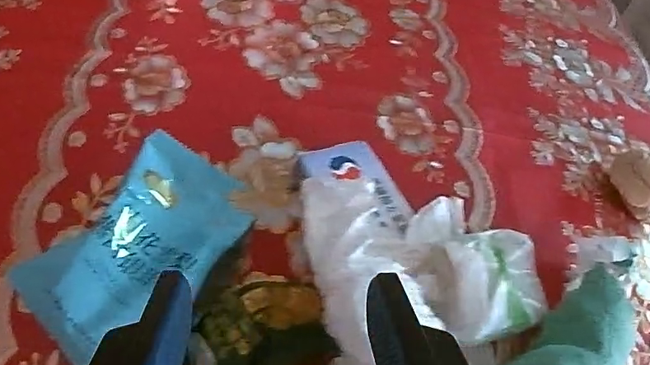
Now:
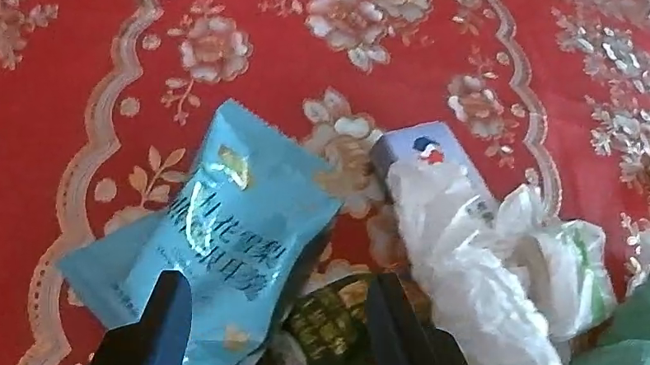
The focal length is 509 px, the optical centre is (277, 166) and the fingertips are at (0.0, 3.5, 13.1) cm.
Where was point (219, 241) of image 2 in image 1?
[140, 254]
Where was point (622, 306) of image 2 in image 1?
[553, 312]
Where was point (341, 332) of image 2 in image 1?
[244, 334]
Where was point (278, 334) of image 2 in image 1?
[191, 336]
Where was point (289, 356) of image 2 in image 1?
[200, 355]
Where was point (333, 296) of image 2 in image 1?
[236, 301]
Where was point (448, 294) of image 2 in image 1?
[339, 299]
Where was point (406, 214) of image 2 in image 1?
[311, 227]
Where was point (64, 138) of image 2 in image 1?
[20, 167]
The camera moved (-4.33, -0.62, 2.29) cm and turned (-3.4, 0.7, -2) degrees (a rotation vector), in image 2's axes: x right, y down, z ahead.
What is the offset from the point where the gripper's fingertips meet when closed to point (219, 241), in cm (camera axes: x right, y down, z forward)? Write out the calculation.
In image 1: (140, 254)
Lens distortion: small
With the camera's turn undone = (140, 254) rotated by (3.4, -0.7, 2) degrees = (132, 219)
Shift in x = 132 - 219 = -87 px
Pixels from centre = 132 - 277 = -145 px
Depth = (focal length · move right - pixels from centre · move ahead) / shift = (509 · (-4.33) - (-145) · 2.29) / (-87) = (-2203.97 - (-332.05)) / (-87) = -1871.92 / (-87) = 21.5 cm
Right of the camera = (x - centre x) · depth / focal length = (219 - 277) · 21.5 / 509 = -2.4 cm
Down from the camera = (y - centre y) · depth / focal length = (241 - 166) · 21.5 / 509 = 3.2 cm
Offset = (right, down, depth) - fingertips = (-2.4, 3.2, 21.5) - (0.0, 3.5, 13.1) = (-2.4, -0.3, 8.4) cm
Between the fingers? no
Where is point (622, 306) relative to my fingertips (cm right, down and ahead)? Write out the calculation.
In image 1: (553, 312)
Lens distortion: too large to triangulate
Depth by eye ≈ 22.1 cm
Right of the camera ≈ 18.6 cm
Down from the camera ≈ 7.6 cm
Offset = (right, down, depth) - fingertips = (18.6, 7.6, 22.1) - (0.0, 3.5, 13.1) = (18.6, 4.1, 9.0) cm
Between the fingers? no
